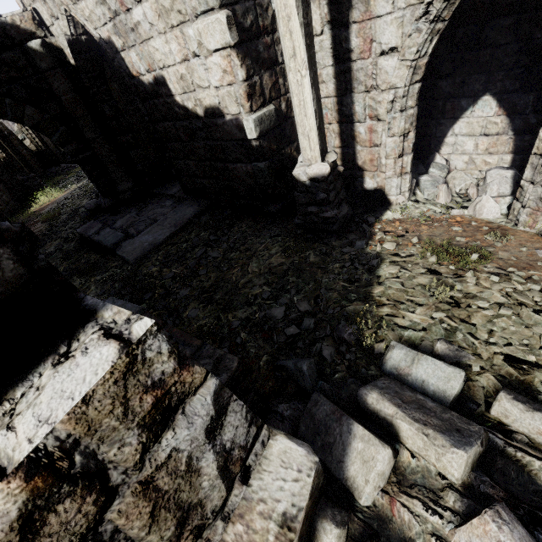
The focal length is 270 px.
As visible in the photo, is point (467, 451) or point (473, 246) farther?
point (473, 246)

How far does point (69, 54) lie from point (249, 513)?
9.07m

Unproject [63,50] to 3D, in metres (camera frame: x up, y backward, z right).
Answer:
(5.10, -6.27, -4.81)

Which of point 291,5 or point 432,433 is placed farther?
point 291,5

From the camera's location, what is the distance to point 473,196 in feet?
16.9

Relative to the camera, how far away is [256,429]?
1.41 m

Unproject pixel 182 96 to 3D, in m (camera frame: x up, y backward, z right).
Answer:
(3.17, -4.94, -1.61)

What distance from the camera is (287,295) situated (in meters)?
3.58

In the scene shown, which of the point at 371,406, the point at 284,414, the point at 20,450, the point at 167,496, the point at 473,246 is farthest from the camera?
the point at 473,246

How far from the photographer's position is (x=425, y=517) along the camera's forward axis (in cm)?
152

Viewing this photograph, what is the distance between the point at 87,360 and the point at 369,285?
302 cm

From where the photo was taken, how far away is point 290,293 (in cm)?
357

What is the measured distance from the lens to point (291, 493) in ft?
4.28

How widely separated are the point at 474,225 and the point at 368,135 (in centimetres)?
223

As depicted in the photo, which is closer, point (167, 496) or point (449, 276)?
point (167, 496)

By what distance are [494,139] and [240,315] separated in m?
6.94

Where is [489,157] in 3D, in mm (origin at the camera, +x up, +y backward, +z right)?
(2648, -6348, 5128)

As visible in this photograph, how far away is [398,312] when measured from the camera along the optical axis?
9.54 feet

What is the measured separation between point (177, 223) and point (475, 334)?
5.82 meters

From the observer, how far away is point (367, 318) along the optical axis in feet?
9.70

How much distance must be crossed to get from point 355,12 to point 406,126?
5.42 feet

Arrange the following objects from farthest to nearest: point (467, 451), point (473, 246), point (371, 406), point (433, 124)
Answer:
1. point (433, 124)
2. point (473, 246)
3. point (371, 406)
4. point (467, 451)

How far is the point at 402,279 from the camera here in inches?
130
